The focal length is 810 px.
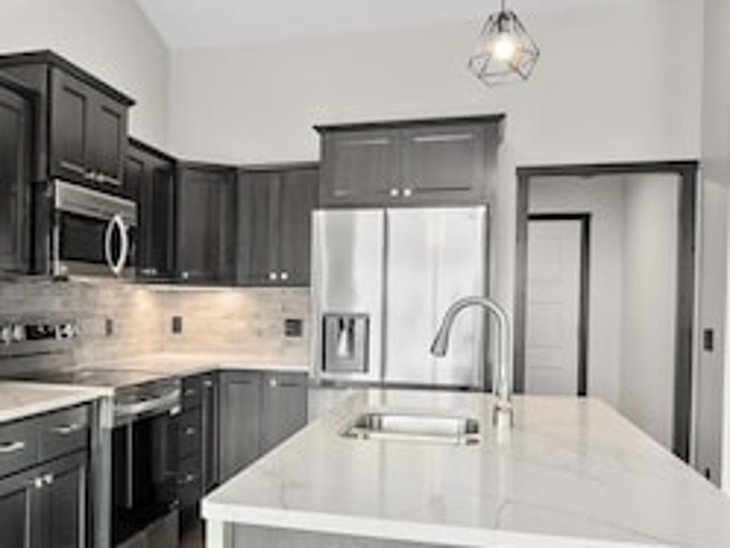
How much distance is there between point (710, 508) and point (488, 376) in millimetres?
3132

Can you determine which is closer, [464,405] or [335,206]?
[464,405]

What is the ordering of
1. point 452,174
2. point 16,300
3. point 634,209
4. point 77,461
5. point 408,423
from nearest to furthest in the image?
1. point 408,423
2. point 77,461
3. point 16,300
4. point 452,174
5. point 634,209

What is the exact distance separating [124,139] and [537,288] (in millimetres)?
4548

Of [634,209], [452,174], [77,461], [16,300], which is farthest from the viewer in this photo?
[634,209]

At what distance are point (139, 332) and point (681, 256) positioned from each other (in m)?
3.24

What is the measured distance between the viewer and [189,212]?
4871mm

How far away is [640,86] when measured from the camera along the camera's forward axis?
5101 millimetres

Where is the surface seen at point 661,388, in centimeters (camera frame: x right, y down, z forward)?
(218, 90, 675)

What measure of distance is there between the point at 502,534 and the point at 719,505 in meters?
0.49

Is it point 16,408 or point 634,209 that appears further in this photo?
point 634,209

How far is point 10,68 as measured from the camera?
327 centimetres

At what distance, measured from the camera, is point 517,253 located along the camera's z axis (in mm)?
5185

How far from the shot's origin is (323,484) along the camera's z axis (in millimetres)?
1490

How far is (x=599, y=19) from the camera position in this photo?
5142mm

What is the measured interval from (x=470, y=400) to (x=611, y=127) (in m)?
2.75

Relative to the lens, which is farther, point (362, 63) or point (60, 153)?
point (362, 63)

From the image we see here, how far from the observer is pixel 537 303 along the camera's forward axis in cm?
762

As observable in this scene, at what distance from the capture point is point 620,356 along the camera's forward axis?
7397mm

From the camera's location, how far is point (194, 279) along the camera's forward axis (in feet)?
16.0

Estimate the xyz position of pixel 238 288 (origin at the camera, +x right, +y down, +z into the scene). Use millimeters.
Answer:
(-850, 101, 5248)

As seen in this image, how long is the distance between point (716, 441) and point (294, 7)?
3369 mm

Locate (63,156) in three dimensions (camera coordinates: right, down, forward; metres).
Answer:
(-1.32, -0.51, 3.37)
